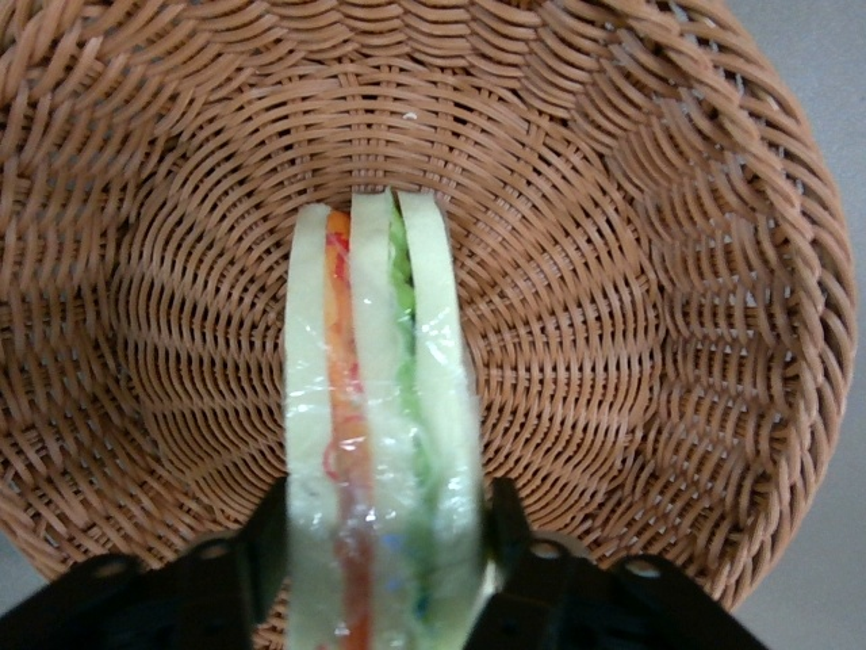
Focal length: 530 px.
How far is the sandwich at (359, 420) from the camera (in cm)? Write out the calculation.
Actual size: about 5.2 cm
Endpoints: (286, 422), (478, 418)
Size in pixels = sqrt((478 - 286)^2 + (422 - 418)^2) = 192 px
Distance = focal length * actual size / size in pixels = 530 * 5.2 / 192 = 14.4 cm
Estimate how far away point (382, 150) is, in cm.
17.9
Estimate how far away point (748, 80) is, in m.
0.129
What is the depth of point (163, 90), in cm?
16.6
